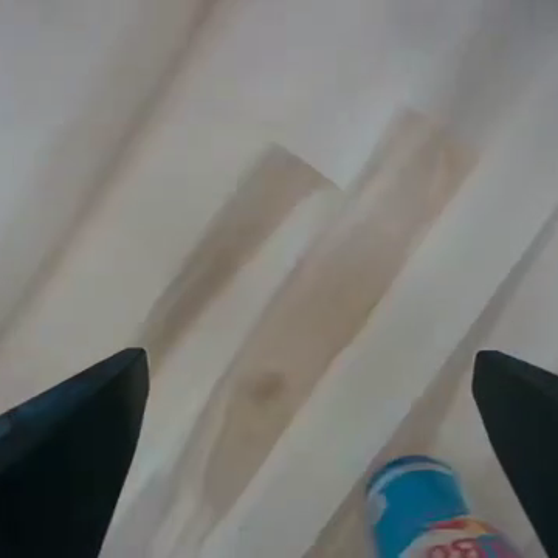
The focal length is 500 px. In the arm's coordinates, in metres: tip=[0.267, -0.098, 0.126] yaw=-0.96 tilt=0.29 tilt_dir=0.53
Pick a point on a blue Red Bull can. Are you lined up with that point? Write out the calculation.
Blue Red Bull can: at (425, 526)
Going straight down, the gripper lands at: (282, 307)
Offset right in the picture ≈ 0.052 m
Offset up in the picture ≈ -0.078 m
Picture right, in the arm's axes = (cos(yaw), sin(yaw)) = (cos(-0.96), sin(-0.96)) = (0.574, -0.819)
Picture up, in the arm's axes = (-sin(yaw), cos(yaw)) = (0.819, 0.574)
Move = offset right × picture right + offset up × picture up = 0.052 × (0.574, -0.819) + (-0.078) × (0.819, 0.574) = (-0.034, -0.087) m
Target = tip + move = (0.267, -0.098) + (-0.034, -0.087) = (0.233, -0.185) m
Distance to move = √((-0.034)² + (-0.087)²) = 0.093 m
Lined up (within 0.02 m)? 0.093 ≥ 0.02, so no
